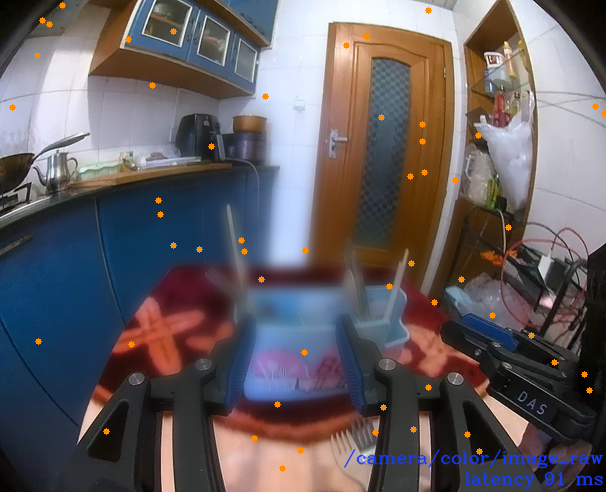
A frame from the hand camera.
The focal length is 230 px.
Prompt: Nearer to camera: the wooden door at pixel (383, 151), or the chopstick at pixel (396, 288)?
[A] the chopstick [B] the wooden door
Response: A

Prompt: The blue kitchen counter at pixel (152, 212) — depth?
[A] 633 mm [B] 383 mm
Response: A

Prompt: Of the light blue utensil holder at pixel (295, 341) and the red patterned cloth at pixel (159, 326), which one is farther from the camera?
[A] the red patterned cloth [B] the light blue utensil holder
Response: A

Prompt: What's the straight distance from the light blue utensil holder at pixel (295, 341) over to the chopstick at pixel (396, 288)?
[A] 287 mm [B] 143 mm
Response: B

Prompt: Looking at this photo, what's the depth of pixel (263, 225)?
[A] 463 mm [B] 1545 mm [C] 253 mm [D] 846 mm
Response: B

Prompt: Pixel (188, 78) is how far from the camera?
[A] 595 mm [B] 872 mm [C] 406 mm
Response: B

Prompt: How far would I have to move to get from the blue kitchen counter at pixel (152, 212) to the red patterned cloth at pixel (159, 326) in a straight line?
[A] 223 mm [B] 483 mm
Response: B

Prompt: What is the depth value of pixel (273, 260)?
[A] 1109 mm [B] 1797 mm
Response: B

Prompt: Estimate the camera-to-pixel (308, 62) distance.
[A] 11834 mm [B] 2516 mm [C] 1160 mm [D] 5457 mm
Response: C

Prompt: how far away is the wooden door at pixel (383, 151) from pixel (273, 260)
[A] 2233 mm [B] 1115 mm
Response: B

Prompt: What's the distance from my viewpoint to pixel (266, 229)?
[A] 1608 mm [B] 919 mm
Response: A

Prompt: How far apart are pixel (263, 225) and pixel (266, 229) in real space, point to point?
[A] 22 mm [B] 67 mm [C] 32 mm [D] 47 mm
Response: B

